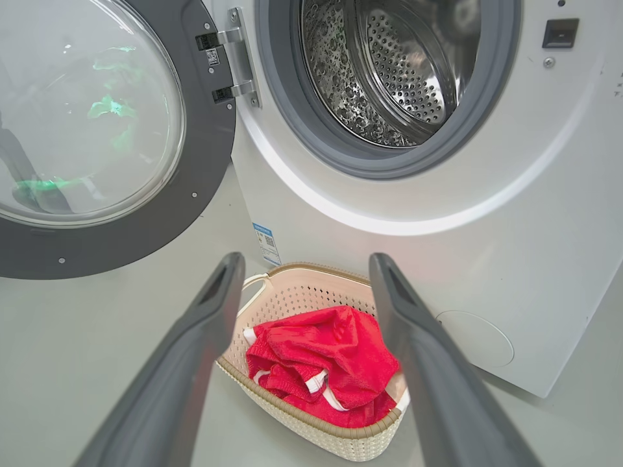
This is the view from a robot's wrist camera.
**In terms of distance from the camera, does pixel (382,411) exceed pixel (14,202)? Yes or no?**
yes

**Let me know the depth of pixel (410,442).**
15.7 inches

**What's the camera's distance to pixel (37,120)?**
11.8 inches

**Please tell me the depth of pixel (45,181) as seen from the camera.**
12.7 inches

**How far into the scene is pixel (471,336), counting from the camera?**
16.6 inches

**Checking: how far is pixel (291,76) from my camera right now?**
17.1 inches

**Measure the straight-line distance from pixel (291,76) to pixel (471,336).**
16.5 inches

